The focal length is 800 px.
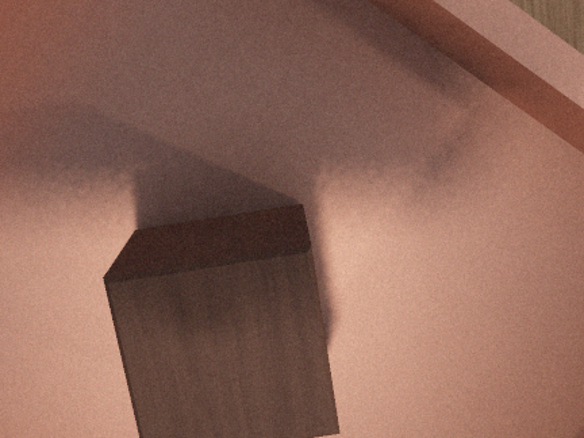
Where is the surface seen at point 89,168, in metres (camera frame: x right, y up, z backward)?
(-0.056, 0.014, -0.222)

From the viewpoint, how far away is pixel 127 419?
0.239 meters

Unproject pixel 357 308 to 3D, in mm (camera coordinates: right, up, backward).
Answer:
(19, -26, -234)

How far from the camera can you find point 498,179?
226 mm

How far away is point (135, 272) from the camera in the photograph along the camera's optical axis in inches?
7.13

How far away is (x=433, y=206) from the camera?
0.227 m

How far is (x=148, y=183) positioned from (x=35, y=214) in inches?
1.29

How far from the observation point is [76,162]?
0.727 feet

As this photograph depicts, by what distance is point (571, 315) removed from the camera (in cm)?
23.6

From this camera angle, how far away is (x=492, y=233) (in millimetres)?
230

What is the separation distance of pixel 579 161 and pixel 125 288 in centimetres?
13.1

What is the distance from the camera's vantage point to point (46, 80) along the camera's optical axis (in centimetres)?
21.6
